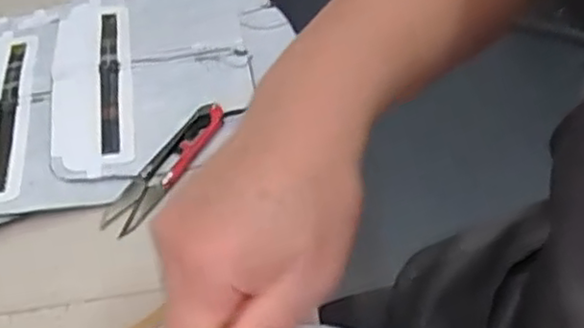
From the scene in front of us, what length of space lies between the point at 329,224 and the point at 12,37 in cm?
36.3

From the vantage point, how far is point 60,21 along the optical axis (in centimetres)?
52.9

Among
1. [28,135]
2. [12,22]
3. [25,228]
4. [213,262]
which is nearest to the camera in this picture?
[213,262]

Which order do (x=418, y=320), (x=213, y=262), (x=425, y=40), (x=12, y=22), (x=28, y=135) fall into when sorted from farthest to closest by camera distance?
(x=12, y=22) > (x=418, y=320) > (x=28, y=135) > (x=425, y=40) > (x=213, y=262)

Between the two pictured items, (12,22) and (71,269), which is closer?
(71,269)

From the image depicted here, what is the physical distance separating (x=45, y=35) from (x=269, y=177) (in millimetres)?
332

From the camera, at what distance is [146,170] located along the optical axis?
409 millimetres

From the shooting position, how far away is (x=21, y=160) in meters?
0.418

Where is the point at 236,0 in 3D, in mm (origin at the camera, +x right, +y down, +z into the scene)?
(-43, -127, 546)

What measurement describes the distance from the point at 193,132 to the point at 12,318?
0.150m

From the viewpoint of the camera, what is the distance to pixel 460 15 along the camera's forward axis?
339mm

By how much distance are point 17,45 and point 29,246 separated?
19.9 centimetres

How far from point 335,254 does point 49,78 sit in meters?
0.298

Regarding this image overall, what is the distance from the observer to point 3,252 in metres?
0.374

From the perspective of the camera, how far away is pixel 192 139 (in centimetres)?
42.0

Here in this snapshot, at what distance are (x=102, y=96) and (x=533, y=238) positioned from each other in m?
0.309

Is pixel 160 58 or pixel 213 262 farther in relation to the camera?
pixel 160 58

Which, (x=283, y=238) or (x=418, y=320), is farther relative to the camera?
(x=418, y=320)

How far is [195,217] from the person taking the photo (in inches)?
10.11

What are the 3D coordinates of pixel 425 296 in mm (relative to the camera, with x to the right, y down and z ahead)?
(95, 95, 487)

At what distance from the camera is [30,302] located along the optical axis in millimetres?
345

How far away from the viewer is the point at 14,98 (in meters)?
0.463

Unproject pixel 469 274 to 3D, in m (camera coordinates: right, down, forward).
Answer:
(0.125, 0.079, 0.486)
